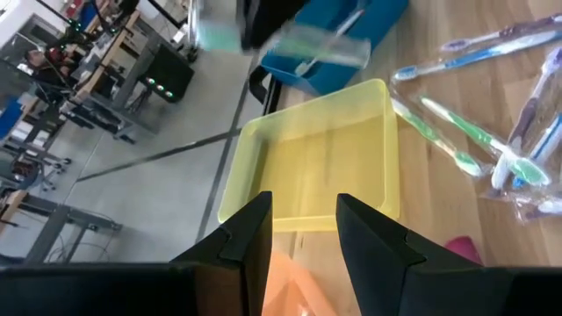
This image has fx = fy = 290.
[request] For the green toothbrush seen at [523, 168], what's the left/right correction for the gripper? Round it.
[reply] 0.22 metres right.
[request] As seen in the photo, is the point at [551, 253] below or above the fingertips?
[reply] Below.
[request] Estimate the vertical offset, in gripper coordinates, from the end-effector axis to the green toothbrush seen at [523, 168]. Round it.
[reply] 0.04 metres down.
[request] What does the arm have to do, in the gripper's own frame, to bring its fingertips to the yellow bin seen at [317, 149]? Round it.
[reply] 0.05 metres right; 0.09 metres down; 0.36 metres forward.
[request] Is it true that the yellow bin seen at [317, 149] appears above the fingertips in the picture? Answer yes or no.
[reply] Yes.
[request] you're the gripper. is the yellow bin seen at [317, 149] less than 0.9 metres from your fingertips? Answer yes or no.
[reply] Yes.
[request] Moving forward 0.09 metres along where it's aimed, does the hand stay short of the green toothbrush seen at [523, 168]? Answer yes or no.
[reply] Yes.
